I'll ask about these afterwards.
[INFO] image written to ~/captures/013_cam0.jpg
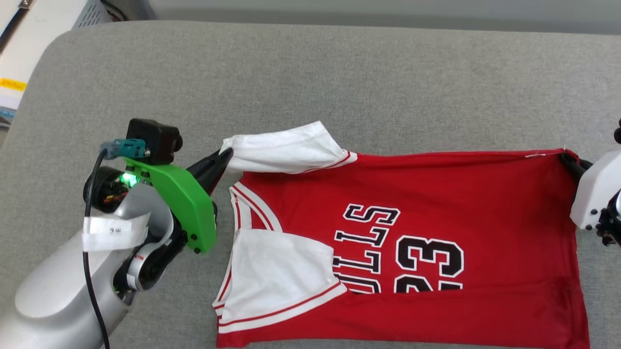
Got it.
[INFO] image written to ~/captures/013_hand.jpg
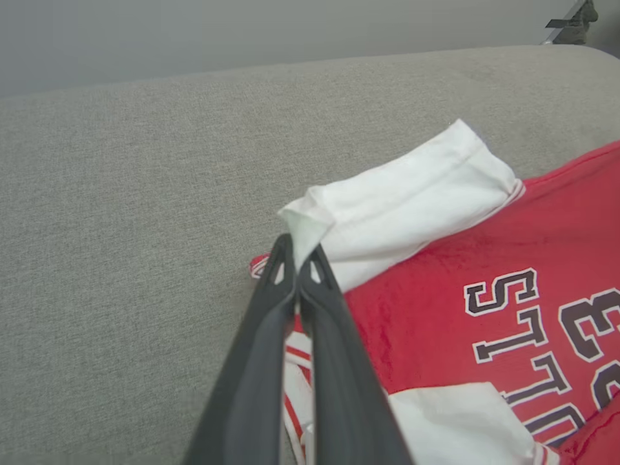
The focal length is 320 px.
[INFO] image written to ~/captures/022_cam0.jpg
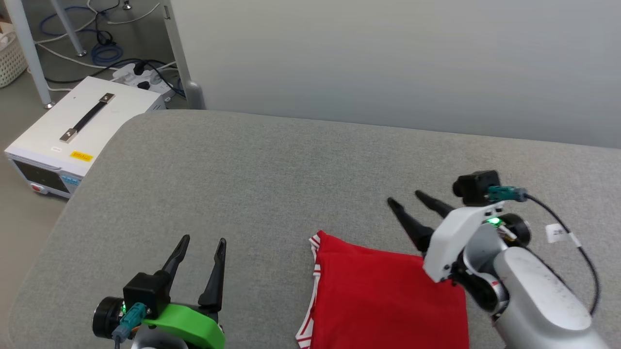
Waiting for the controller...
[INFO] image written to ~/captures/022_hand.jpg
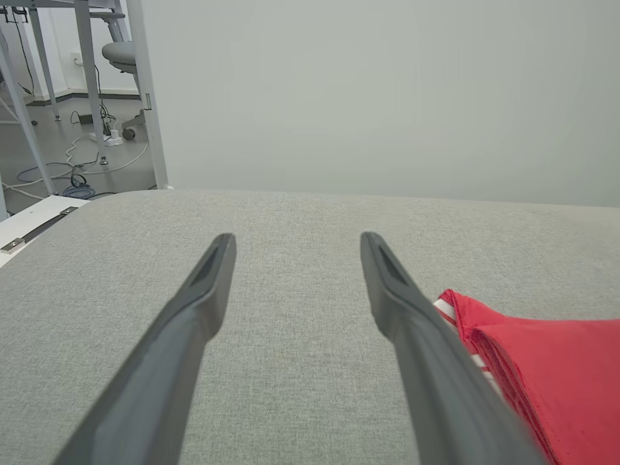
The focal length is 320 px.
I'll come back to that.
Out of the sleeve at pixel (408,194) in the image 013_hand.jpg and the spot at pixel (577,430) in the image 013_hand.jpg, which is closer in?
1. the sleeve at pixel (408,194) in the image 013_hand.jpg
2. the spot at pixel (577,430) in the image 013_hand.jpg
1
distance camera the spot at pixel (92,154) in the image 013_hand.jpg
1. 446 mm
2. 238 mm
2
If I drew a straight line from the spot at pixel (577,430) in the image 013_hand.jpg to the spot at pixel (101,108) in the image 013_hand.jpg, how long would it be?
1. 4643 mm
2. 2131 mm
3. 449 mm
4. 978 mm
3
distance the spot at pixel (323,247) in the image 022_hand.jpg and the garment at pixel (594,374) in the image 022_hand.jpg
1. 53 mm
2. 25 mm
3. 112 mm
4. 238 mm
4
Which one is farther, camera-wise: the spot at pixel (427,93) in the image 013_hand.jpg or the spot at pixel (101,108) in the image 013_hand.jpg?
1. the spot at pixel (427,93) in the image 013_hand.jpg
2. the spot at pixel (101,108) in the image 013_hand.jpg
1
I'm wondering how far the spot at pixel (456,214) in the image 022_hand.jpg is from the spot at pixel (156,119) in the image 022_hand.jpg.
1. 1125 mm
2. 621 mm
2
